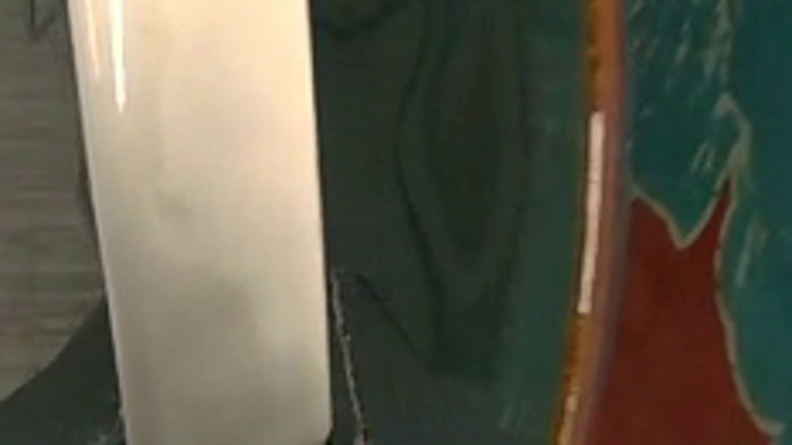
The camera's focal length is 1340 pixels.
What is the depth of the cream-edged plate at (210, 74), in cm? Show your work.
True size ≈ 1.4 cm
Opposite edges: (79, 88), (312, 64)
Size in the image = √((312 − 79)² + (88 − 64)²) = 234 px
Distance from the camera = focal length × true size / size in the image = 1340 × 1.4 / 234 = 8.0 cm
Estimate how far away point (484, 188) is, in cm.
16.8
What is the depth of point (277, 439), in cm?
8.6
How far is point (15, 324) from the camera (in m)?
0.33
